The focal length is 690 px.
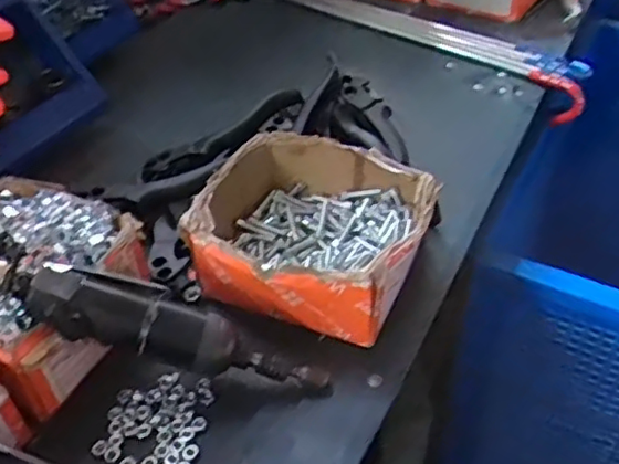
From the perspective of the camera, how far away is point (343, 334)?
0.51m

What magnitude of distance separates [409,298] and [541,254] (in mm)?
929

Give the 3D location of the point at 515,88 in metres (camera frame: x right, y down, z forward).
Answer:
(0.233, -0.162, 0.784)

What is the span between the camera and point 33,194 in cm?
54.4

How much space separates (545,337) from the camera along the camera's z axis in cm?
74.0

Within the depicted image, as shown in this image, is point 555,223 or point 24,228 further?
point 555,223

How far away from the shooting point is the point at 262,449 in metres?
0.46

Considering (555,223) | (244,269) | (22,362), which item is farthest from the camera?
(555,223)

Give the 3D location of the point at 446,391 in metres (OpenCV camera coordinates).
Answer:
(0.173, 0.203, 0.878)

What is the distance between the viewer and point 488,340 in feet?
2.59

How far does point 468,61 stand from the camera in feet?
2.73

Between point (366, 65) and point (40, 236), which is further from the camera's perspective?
point (366, 65)

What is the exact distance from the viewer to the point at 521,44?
82.0cm

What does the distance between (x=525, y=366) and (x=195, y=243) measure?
1.503 ft

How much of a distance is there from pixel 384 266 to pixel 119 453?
0.21 metres

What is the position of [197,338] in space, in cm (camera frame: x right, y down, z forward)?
(-7.5, 7.1, 46.1)

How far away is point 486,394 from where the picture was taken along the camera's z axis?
85.6 cm

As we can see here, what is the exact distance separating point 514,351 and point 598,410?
120 mm

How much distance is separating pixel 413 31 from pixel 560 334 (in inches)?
15.89

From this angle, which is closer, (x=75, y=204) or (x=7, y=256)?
(x=7, y=256)

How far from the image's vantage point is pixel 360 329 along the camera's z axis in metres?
0.51

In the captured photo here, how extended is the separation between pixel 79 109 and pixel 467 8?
1.729 ft

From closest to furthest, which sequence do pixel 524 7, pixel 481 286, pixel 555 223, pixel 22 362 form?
pixel 22 362 → pixel 481 286 → pixel 524 7 → pixel 555 223
